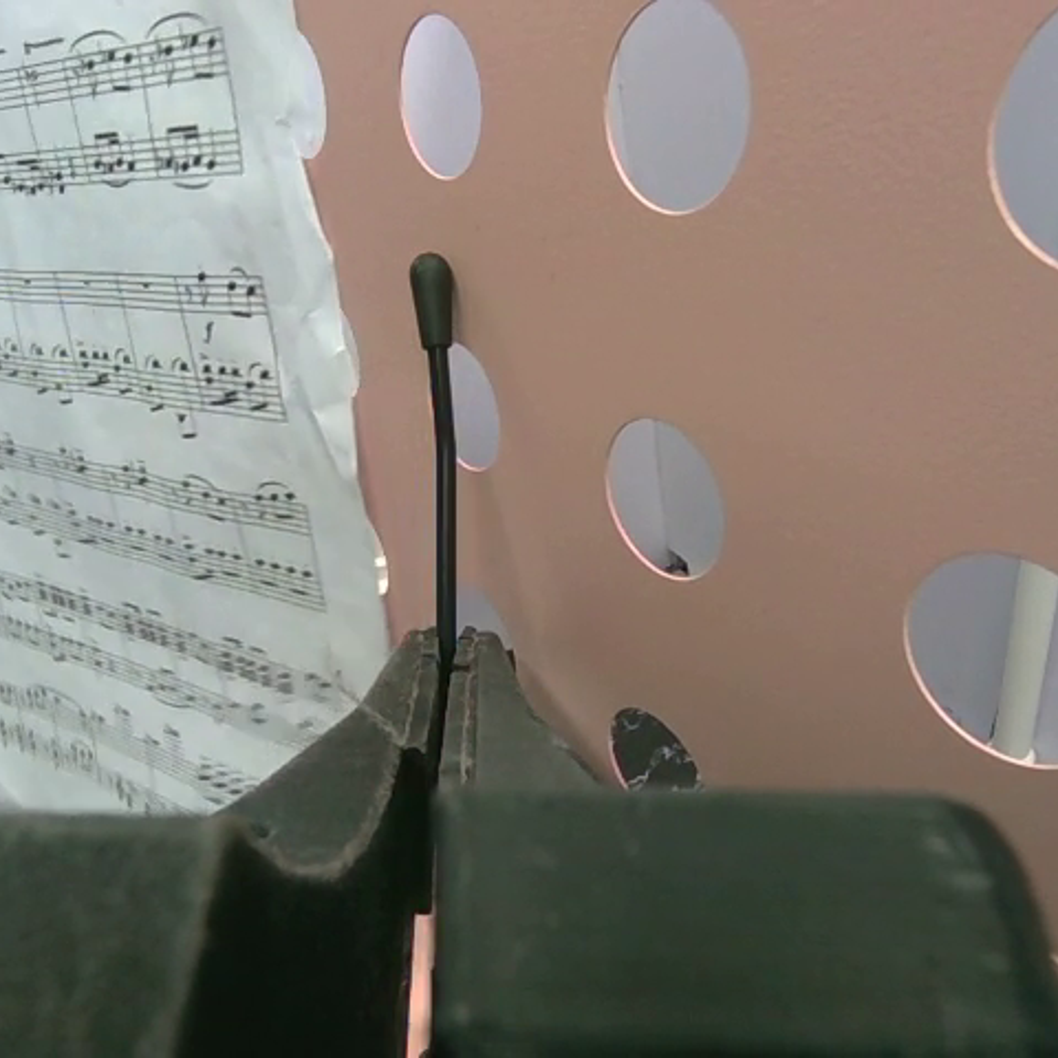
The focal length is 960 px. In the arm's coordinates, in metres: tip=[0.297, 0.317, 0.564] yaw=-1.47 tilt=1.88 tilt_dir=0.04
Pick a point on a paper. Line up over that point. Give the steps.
Paper: at (60, 252)
Spot straight below the gripper: (449, 652)
Error right in the image: about -0.079 m
Error up in the image: about 0.093 m
Image right, in the arm's axes = (cos(yaw), sin(yaw)) = (cos(-1.47), sin(-1.47)) = (0.101, -0.995)
Image up, in the arm's axes = (-sin(yaw), cos(yaw)) = (0.995, 0.101)
Move = error right * image right + error up * image up = -0.079 * (0.101, -0.995) + 0.093 * (0.995, 0.101) = (0.085, 0.088) m
Target = tip + move = (0.297, 0.317) + (0.085, 0.088) = (0.382, 0.405) m
Length of the move = sqrt(0.085^2 + 0.088^2) = 0.122 m
Already lined up (within 0.02 m)? 0.122 >= 0.02, so no
